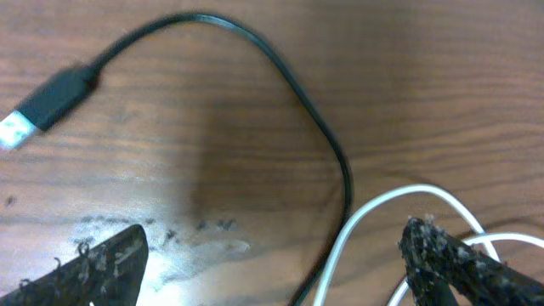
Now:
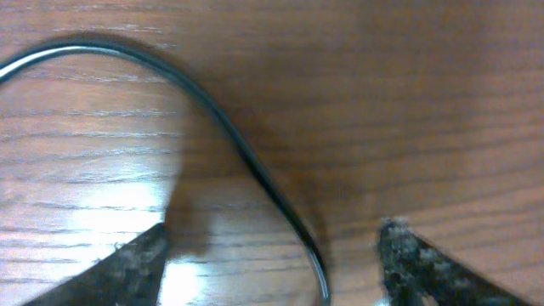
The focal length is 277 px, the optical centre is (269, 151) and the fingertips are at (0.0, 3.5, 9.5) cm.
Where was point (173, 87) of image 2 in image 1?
[251, 47]
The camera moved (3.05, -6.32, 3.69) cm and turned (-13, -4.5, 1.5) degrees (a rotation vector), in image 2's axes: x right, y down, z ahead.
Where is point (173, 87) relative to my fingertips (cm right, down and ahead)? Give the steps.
Same point in image 1: (251, 47)
Lens distortion: small
Corrected for the turn = (251, 47) rotated by (13, 4.5, -1.5) degrees = (268, -32)
Disparity in y = -32 - 87 = -119 px
Pixels from centre = -32 - 151 = -183 px
Depth = (focal length * move down - pixels from centre * move ahead) / disparity = (277 * (-6.32) - (-183) * 3.69) / (-119) = (-1750.64 - (-675.27)) / (-119) = -1075.37 / (-119) = 9.0 cm
Right of the camera = (x - centre x) * depth / focal length = (173 - 269) * 9.0 / 277 = -3.1 cm
Down from the camera = (y - centre y) * depth / focal length = (87 - 151) * 9.0 / 277 = -2.1 cm
Offset = (right, down, depth) - fingertips = (-3.1, -2.1, 9.0) - (0.0, 3.5, 9.5) = (-3.1, -5.6, -0.5) cm
Would closing now pinch that exact spot? no
